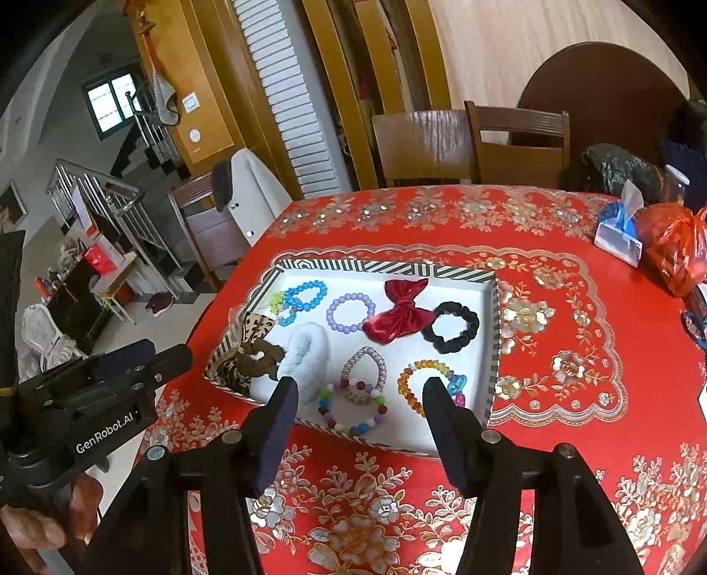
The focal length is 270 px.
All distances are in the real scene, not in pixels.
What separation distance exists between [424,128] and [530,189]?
49.3 centimetres

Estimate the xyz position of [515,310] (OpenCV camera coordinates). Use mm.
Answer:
(201, -4, 305)

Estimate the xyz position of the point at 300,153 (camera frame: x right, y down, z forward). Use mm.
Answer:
(-242, -688, 1011)

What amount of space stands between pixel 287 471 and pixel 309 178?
3.808ft

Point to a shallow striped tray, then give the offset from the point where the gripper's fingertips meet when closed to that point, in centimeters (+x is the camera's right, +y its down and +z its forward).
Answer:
[494, 336], offset (14.6, -1.2, 13.5)

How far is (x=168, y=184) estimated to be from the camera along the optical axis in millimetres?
2431

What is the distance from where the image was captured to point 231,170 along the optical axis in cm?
78.4

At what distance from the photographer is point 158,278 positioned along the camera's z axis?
6.071 ft

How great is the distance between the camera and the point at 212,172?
0.783 m

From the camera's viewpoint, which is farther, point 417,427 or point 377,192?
point 377,192

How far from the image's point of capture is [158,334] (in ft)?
5.708

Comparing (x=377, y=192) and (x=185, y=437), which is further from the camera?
(x=377, y=192)

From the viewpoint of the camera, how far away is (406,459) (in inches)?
8.97

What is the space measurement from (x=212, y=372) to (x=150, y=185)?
3547 mm

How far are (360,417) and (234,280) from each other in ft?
1.254

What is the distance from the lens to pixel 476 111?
635 mm

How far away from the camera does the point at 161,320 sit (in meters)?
1.865

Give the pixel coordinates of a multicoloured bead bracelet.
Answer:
(354, 409)

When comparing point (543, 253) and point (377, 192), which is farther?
point (377, 192)
